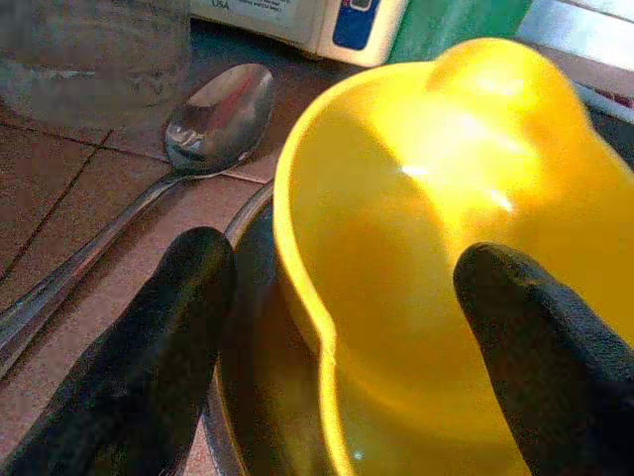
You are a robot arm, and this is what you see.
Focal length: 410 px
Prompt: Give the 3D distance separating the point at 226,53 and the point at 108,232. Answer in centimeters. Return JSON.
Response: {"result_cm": 13.4}

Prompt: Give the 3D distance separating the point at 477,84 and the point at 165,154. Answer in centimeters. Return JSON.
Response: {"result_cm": 13.3}

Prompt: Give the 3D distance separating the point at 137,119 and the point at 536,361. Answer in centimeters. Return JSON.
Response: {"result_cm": 18.1}

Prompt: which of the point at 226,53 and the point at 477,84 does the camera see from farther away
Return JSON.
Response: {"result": "point at 226,53"}

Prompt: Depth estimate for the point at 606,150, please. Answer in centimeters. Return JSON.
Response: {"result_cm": 13.3}

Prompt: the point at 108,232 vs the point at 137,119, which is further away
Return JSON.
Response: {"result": "point at 137,119"}

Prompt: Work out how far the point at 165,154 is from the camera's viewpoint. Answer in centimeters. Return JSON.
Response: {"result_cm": 18.0}

